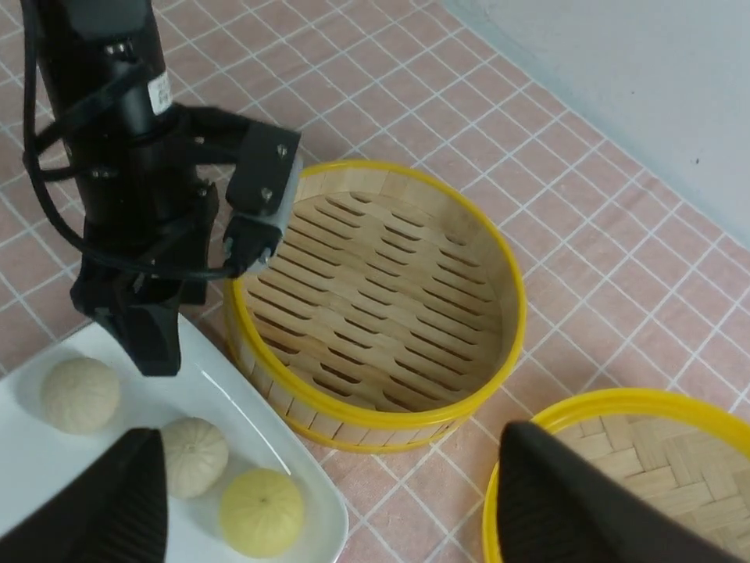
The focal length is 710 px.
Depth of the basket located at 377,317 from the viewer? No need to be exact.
0.55 m
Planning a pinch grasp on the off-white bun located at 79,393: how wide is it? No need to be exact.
0.05 m
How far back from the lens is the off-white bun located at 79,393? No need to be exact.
0.47 m
